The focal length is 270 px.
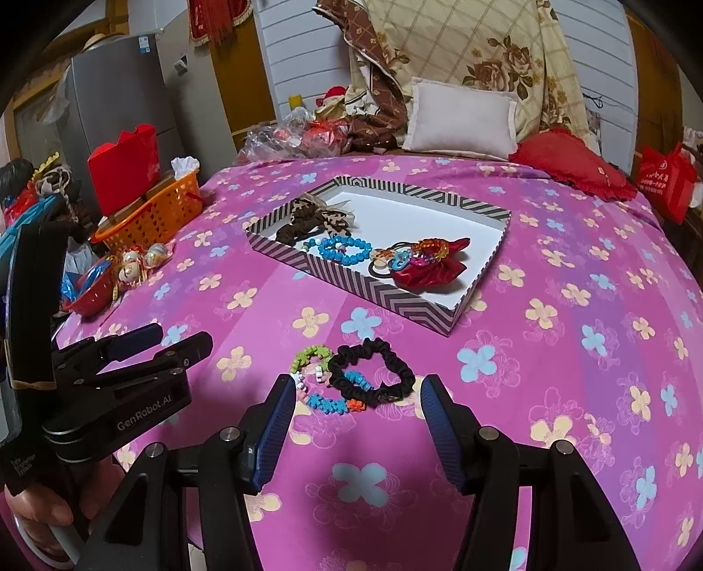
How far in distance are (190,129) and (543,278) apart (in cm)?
201.0

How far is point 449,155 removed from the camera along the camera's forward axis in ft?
2.508

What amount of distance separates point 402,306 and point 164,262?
483 millimetres

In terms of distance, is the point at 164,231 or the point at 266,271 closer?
the point at 266,271

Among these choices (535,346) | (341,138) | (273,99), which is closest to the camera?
(535,346)

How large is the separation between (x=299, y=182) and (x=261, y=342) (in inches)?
19.03

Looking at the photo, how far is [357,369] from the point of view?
230mm

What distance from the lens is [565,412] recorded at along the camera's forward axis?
163mm

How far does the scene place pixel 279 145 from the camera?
90.1cm

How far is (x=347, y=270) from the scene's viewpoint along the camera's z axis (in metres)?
0.269

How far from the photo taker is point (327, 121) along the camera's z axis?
905 mm

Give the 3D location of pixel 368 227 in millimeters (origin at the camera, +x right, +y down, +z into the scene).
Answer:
(22, -127, 392)

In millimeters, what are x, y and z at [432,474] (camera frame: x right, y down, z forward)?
(55, 113, 159)

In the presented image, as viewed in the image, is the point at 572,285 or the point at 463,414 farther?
the point at 572,285

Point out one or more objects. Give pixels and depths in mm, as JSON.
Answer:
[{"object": "black scrunchie", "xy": [374, 374], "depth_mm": 225}]

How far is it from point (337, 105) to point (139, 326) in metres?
1.066

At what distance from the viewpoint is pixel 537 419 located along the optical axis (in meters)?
0.168

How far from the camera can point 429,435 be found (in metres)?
0.180
